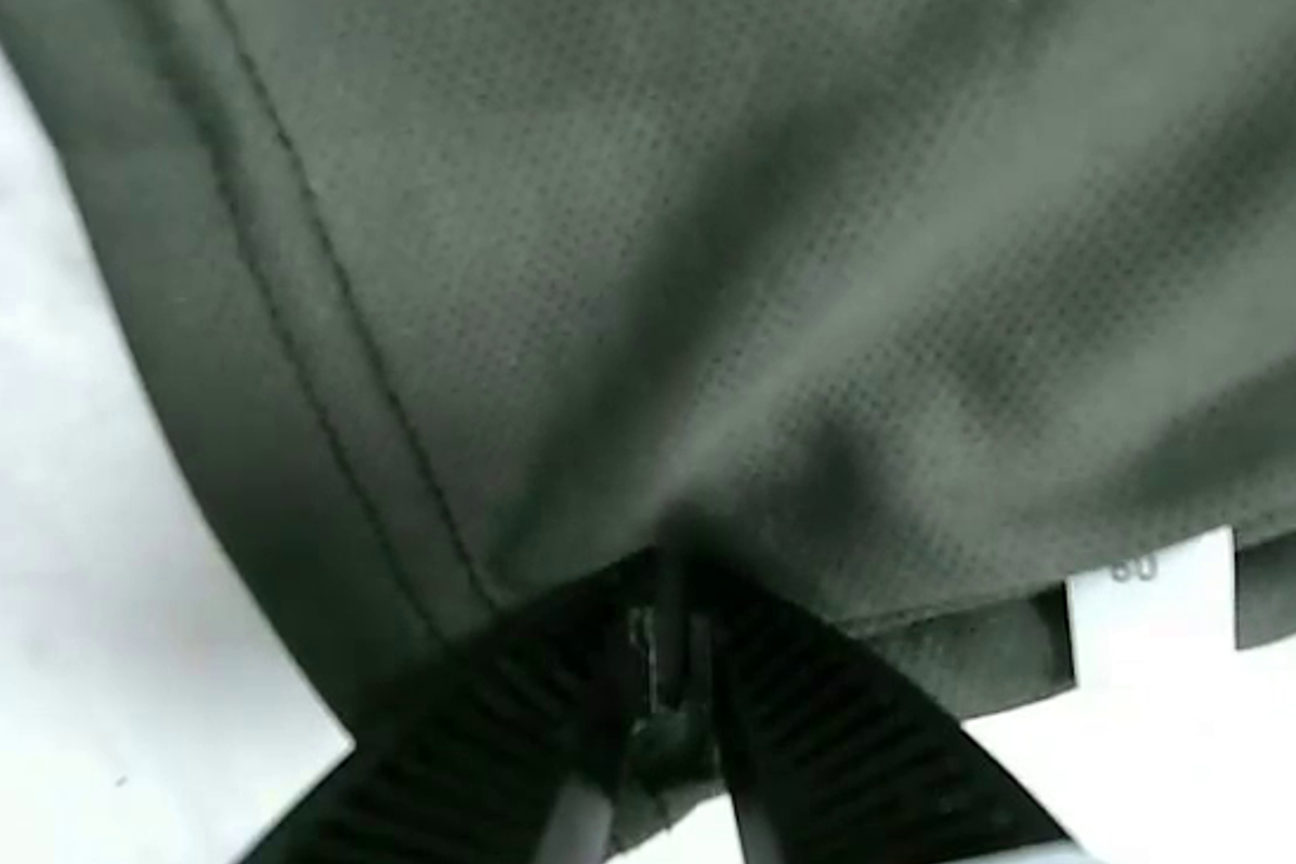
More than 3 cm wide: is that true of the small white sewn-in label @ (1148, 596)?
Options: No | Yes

No

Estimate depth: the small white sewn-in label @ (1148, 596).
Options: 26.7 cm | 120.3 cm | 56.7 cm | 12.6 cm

12.6 cm

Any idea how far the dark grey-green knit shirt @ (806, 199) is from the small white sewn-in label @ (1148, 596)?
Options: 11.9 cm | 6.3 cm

6.3 cm

